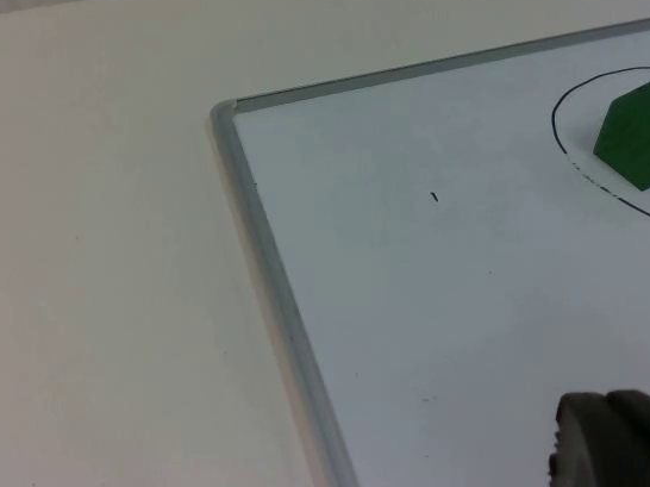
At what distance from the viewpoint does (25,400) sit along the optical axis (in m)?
0.423

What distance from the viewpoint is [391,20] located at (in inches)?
27.03

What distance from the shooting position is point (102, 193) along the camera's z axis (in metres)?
0.534

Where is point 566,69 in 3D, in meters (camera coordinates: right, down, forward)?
(0.206, -0.149, 0.630)

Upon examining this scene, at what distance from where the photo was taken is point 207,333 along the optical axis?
0.454 metres

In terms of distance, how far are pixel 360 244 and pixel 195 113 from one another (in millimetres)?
192

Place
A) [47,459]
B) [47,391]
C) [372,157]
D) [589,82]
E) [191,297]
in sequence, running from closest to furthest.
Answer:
1. [47,459]
2. [47,391]
3. [191,297]
4. [372,157]
5. [589,82]

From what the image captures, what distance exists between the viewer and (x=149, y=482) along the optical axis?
1.286ft

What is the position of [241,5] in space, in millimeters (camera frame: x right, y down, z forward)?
(-80, -228, 702)

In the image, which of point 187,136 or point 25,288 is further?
point 187,136

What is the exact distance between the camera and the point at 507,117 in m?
0.590

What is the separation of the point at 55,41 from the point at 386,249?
14.83 inches

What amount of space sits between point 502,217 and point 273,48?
10.67 inches

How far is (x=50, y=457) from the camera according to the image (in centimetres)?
40.0

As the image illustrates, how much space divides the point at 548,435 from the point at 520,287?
0.103 metres

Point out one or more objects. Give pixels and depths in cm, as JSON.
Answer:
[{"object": "green cube", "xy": [645, 135], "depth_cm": 50.9}]

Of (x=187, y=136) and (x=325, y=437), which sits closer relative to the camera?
(x=325, y=437)

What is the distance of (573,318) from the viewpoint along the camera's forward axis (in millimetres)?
462
